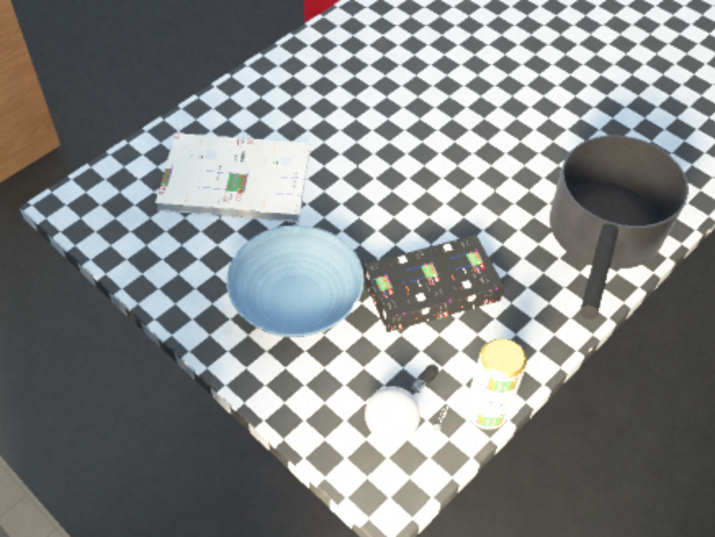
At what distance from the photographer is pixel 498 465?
2076mm

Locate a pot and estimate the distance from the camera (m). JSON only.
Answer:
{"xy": [617, 195], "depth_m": 1.333}

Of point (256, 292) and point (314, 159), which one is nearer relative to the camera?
point (256, 292)

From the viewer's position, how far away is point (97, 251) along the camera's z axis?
1.25 m

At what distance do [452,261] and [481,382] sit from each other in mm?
236

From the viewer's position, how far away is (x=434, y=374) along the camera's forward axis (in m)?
1.13

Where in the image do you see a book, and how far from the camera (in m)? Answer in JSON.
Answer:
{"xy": [234, 177], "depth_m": 1.315}

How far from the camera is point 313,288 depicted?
3.982ft

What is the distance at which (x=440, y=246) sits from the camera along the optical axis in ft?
4.02

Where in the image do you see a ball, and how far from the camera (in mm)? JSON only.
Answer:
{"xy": [393, 413], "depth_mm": 1036}

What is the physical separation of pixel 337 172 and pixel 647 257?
0.46 metres

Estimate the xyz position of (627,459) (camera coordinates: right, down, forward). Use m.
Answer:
(0.638, 0.452, 2.097)

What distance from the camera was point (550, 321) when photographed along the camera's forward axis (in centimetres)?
119.8

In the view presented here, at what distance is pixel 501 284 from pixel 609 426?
3.630 feet

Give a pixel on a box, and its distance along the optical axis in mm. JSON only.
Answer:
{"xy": [432, 282], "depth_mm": 1188}

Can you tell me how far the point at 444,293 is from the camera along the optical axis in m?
1.18

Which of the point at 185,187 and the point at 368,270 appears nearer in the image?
the point at 368,270

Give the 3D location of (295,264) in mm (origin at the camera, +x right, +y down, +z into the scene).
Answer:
(-87, -5, 1234)

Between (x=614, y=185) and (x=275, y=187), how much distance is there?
50.6 centimetres

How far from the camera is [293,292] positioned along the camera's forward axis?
1210mm
